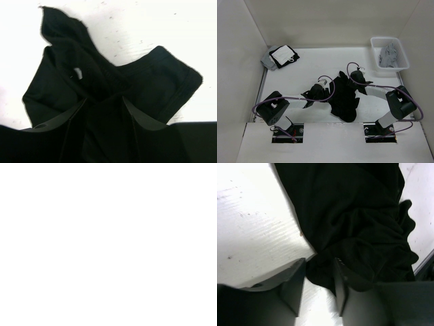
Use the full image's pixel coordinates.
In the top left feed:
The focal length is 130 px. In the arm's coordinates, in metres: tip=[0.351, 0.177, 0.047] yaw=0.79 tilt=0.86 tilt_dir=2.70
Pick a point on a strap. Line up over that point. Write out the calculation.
Strap: at (176, 92)
Where the gripper would land: (108, 98)
Error right in the picture ≈ 0.076 m
Error up in the picture ≈ 0.009 m
Picture right, in the arm's axes = (cos(yaw), sin(yaw)) = (cos(0.79), sin(0.79)) = (0.704, 0.710)
Picture up, in the arm's axes = (-sin(yaw), cos(yaw)) = (-0.710, 0.704)
Move = error right · picture right + error up · picture up = 0.076 · (0.704, 0.710) + 0.009 · (-0.710, 0.704) = (0.047, 0.060) m
Goal = tip + move = (0.351, 0.177) + (0.047, 0.060) = (0.398, 0.237) m
Length of the move = √(0.047² + 0.060²) = 0.076 m
Lined up before the move (within 0.02 m)? 0.076 ≥ 0.02, so no
